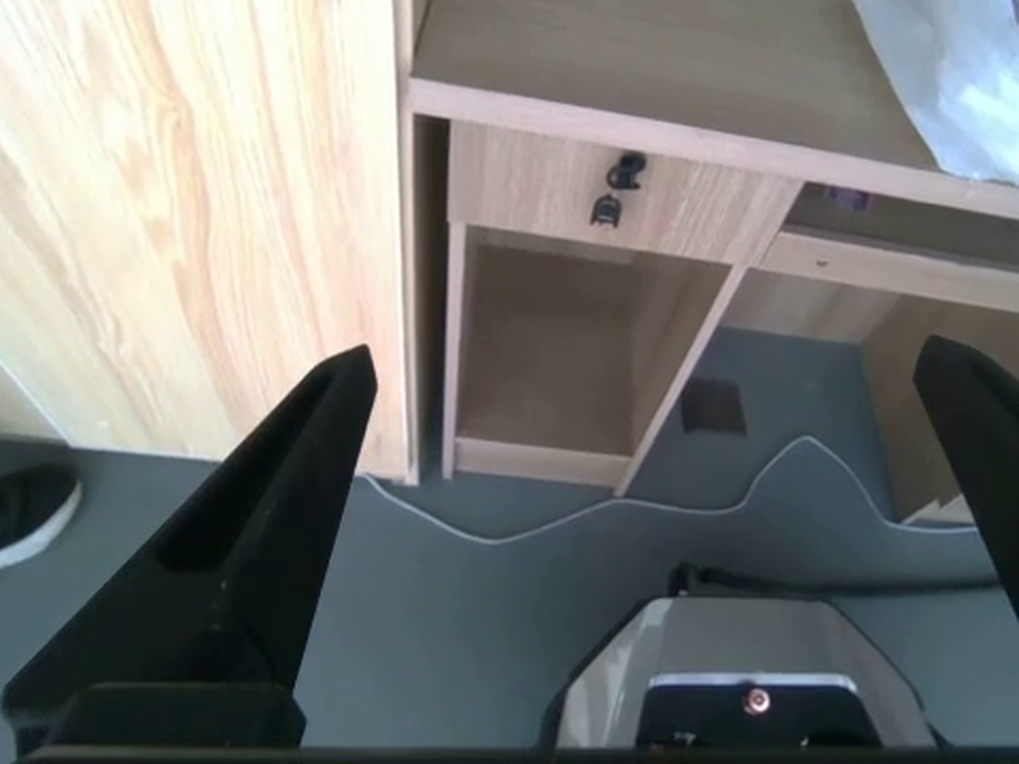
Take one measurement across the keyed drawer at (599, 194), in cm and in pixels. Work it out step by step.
Actual size ≈ 29.3 cm
Edge pixels: (452, 170), (781, 224)
Size in the image = √((781 − 452)² + (224 − 170)²) = 333 px
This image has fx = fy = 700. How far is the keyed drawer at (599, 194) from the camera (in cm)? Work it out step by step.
Depth = focal length × actual size ÷ size in the image = 700 × 29.3 ÷ 333 = 61.6 cm
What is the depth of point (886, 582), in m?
1.139
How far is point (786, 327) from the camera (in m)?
1.362
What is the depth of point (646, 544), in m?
1.095
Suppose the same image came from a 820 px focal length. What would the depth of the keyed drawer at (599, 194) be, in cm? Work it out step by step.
Depth = focal length × actual size ÷ size in the image = 820 × 29.3 ÷ 333 = 72.2 cm
